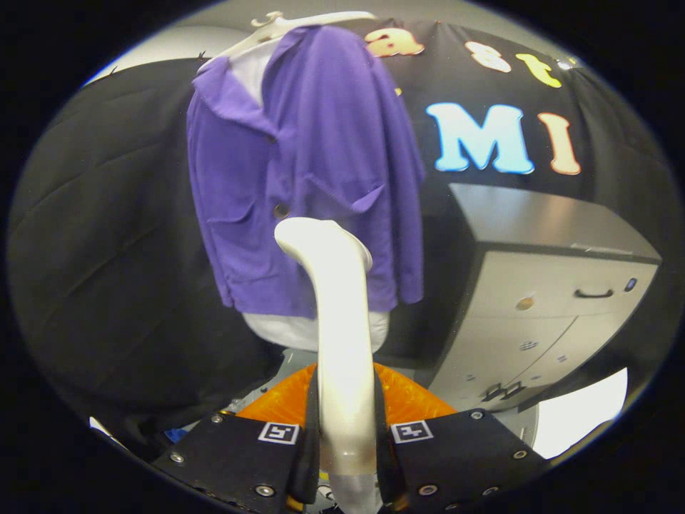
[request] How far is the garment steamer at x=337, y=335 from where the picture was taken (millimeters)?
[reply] 115 mm
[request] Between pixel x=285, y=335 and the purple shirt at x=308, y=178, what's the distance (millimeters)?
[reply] 348 mm
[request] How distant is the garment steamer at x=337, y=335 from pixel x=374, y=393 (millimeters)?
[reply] 41 mm
